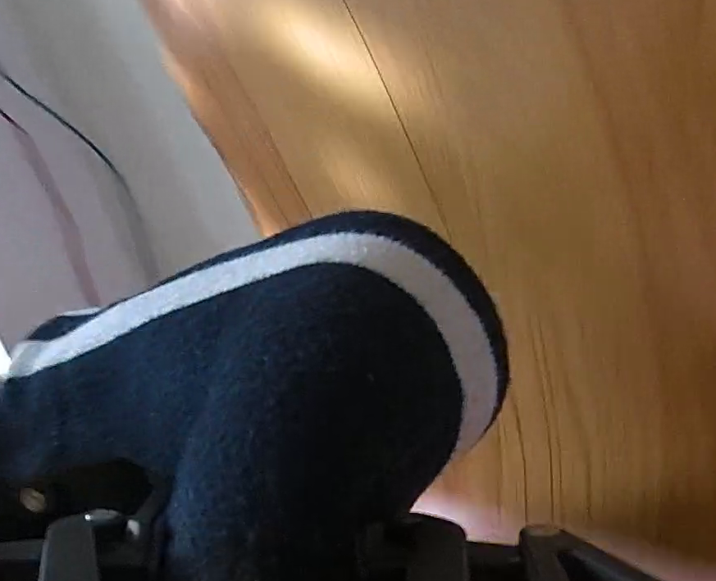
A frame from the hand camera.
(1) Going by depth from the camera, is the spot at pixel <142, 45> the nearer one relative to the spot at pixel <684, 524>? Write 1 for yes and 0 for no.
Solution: 0
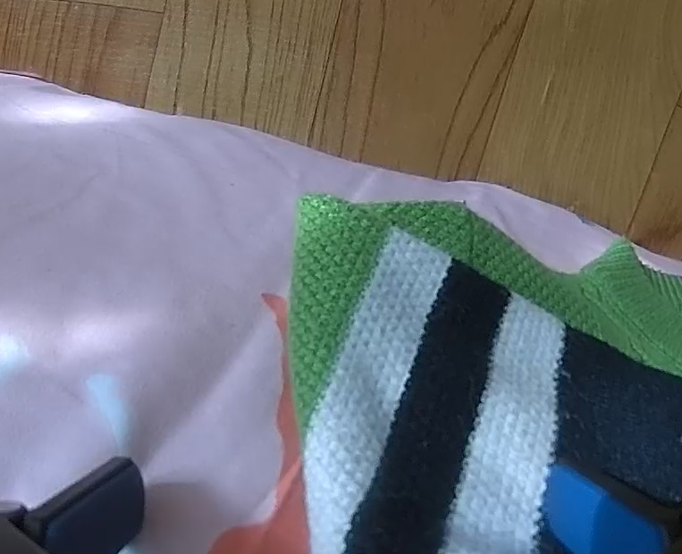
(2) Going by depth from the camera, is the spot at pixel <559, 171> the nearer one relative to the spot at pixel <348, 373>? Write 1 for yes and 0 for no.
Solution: 0
